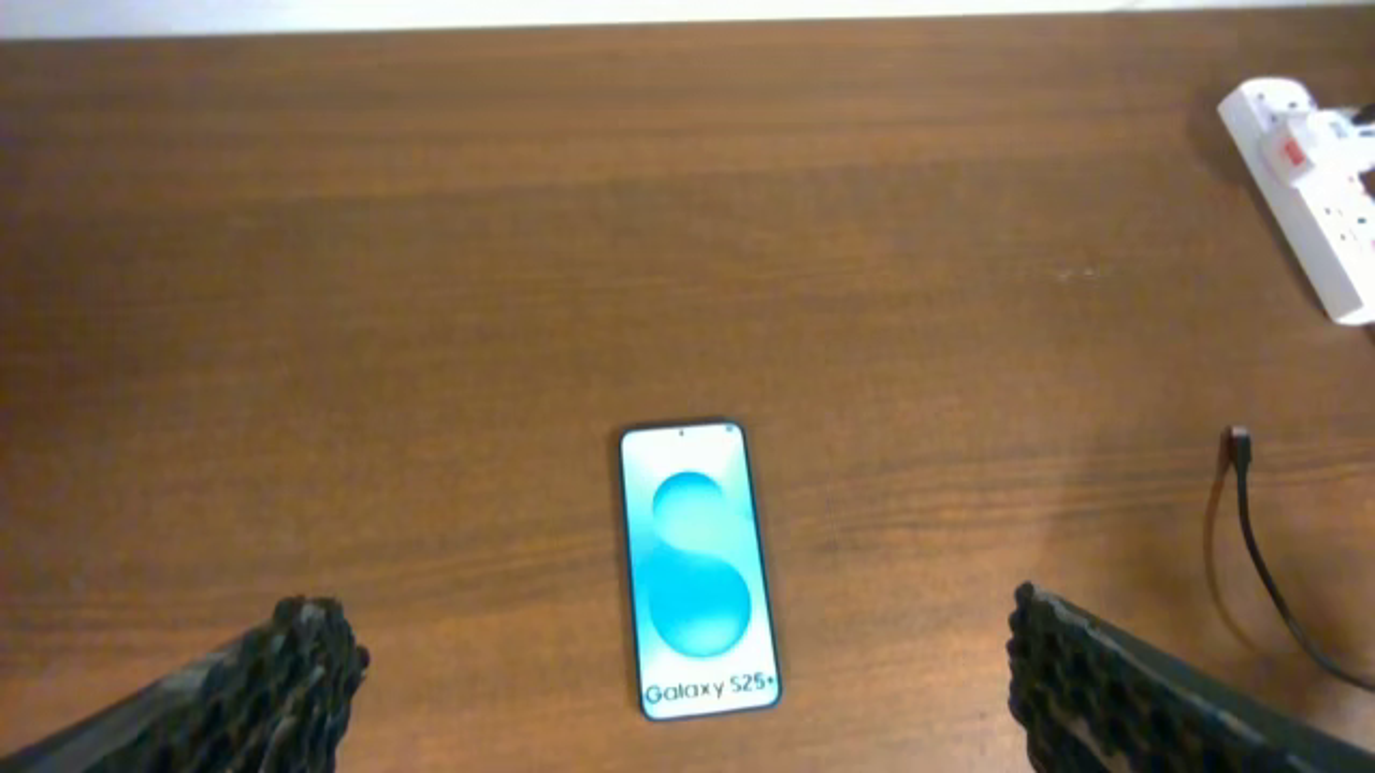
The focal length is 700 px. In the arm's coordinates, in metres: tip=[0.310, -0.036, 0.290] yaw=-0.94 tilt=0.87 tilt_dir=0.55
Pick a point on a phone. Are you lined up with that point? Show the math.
Phone: at (699, 589)
Where the gripper would land if lowered straight down: (632, 677)
Gap right in the picture ~ 0.036 m
Gap up in the picture ~ 0.046 m
Picture right, in the arm's axes = (cos(yaw), sin(yaw)) = (cos(-0.94), sin(-0.94)) = (0.590, -0.808)
Picture up, in the arm's axes = (-sin(yaw), cos(yaw)) = (0.808, 0.590)
Move = gap right * picture right + gap up * picture up = 0.036 * (0.590, -0.808) + 0.046 * (0.808, 0.590) = (0.058, -0.002) m
New position = tip + move = (0.310, -0.036) + (0.058, -0.002) = (0.368, -0.038) m
Length of the move = sqrt(0.058**2 + (-0.002)**2) = 0.058 m
Lined up (within 0.02 m)? 0.058 >= 0.02, so no
